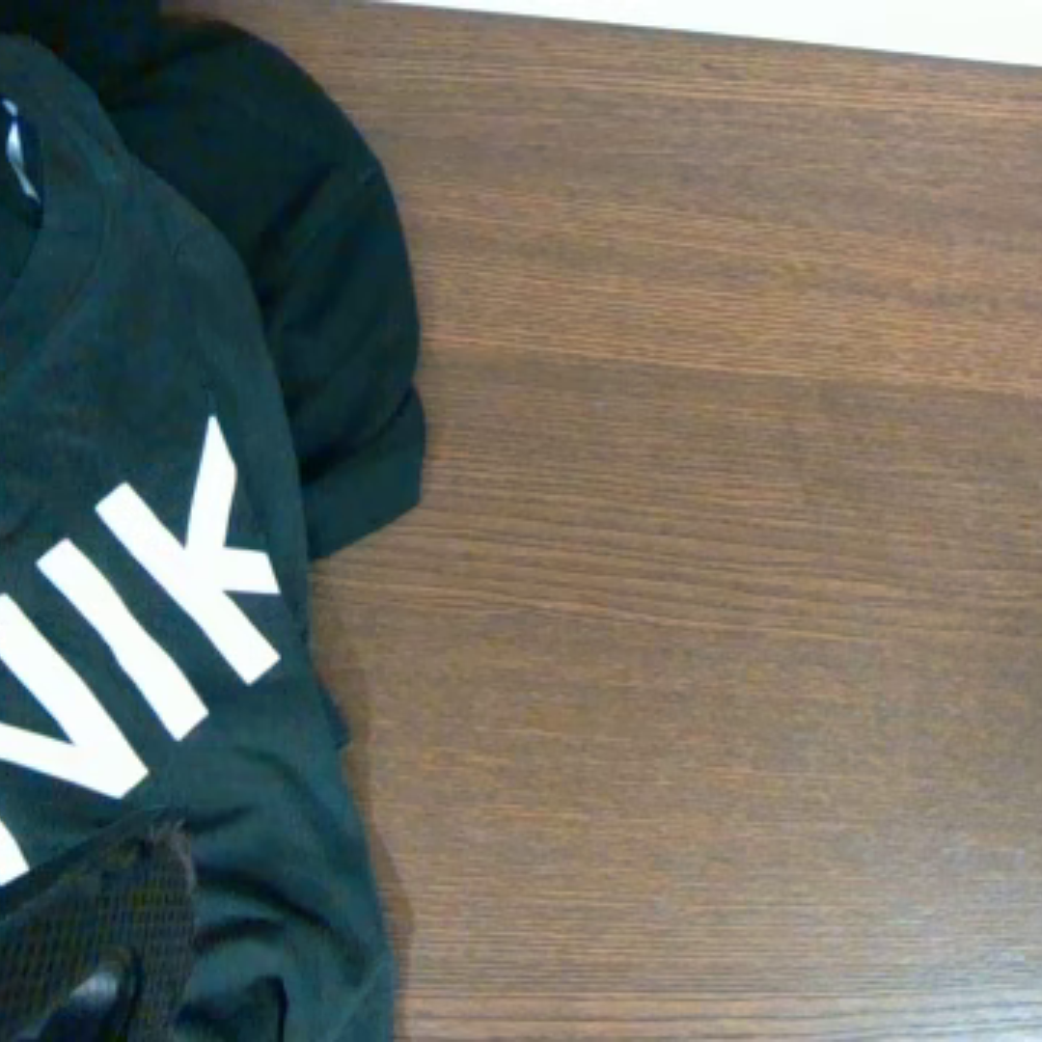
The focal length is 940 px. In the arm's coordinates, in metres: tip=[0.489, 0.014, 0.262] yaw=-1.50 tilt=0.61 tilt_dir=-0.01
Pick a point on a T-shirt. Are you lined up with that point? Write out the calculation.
T-shirt: at (21, 661)
Spot straight below the gripper: (615, 717)
Gap right in the picture: about -0.212 m
Gap up in the picture: about 0.020 m
Picture right, in the arm's axes = (cos(yaw), sin(yaw)) = (cos(-1.50), sin(-1.50)) = (0.071, -0.997)
Picture up, in the arm's axes = (-sin(yaw), cos(yaw)) = (0.997, 0.071)
Move = gap right * picture right + gap up * picture up = -0.212 * (0.071, -0.997) + 0.020 * (0.997, 0.071) = (0.005, 0.213) m
Target = tip + move = (0.489, 0.014) + (0.005, 0.213) = (0.494, 0.227) m
Distance to move = sqrt(0.005^2 + 0.213^2) = 0.213 m
Lined up (within 0.02 m)? 0.213 >= 0.02, so no
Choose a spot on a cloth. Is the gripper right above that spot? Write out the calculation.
Cloth: at (233, 125)
Spot straight below the gripper: (615, 717)
Gap right in the picture: about -0.157 m
Gap up in the picture: about 0.234 m
Picture right, in the arm's axes = (cos(yaw), sin(yaw)) = (cos(-1.50), sin(-1.50)) = (0.071, -0.997)
Picture up, in the arm's axes = (-sin(yaw), cos(yaw)) = (0.997, 0.071)
Move = gap right * picture right + gap up * picture up = -0.157 * (0.071, -0.997) + 0.234 * (0.997, 0.071) = (0.222, 0.173) m
Target = tip + move = (0.489, 0.014) + (0.222, 0.173) = (0.711, 0.187) m
Distance to move = sqrt(0.222^2 + 0.173^2) = 0.281 m
Lined up (within 0.02 m)? 0.281 >= 0.02, so no
